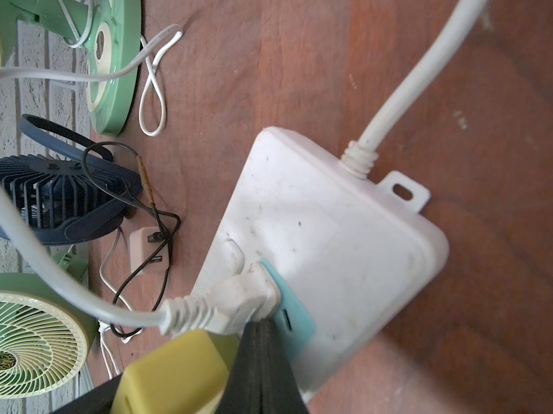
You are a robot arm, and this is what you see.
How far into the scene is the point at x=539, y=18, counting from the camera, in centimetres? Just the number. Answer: 7
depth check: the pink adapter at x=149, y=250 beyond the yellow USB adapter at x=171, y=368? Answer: Yes.
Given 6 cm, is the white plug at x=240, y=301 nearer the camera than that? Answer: No.
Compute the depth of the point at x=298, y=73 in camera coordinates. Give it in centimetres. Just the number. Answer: 12
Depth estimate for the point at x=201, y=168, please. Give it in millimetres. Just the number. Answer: 186
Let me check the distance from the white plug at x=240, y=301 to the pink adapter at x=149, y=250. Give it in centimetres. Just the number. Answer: 16
